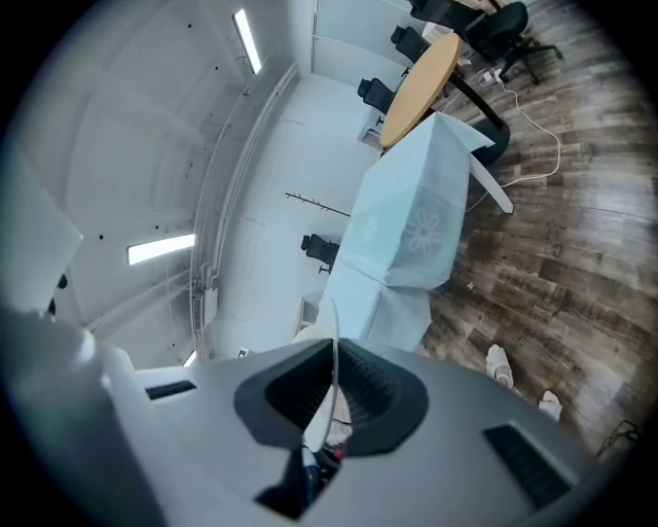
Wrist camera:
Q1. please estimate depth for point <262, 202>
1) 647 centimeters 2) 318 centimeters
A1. 2

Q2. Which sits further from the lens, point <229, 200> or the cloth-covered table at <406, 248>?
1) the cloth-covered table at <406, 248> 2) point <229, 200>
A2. 2

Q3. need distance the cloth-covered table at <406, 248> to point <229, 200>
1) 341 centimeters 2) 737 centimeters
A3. 1

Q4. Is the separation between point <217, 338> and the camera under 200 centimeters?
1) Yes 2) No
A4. 2

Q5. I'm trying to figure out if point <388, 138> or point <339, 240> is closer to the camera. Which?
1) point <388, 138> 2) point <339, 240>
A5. 1

